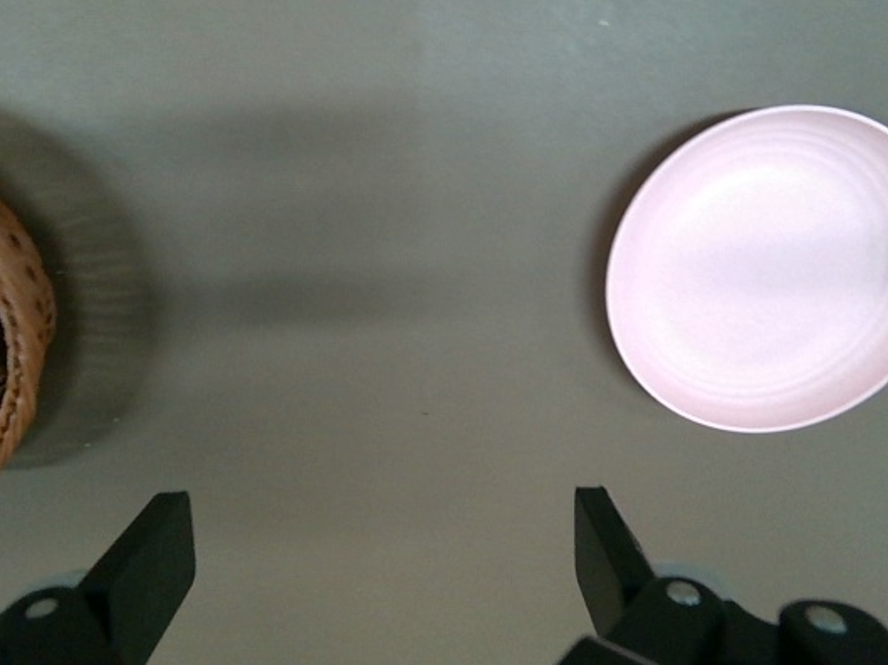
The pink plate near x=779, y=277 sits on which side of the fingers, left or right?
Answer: Looks like right.
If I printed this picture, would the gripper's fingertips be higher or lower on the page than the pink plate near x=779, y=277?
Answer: In the picture, the gripper's fingertips appear lower than the pink plate near x=779, y=277.
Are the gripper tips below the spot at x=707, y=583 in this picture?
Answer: No.
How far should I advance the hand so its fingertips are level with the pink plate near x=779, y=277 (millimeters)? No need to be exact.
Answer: 232 millimeters forward.
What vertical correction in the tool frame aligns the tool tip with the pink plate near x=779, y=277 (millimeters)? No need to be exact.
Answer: Go 25 millimeters up.
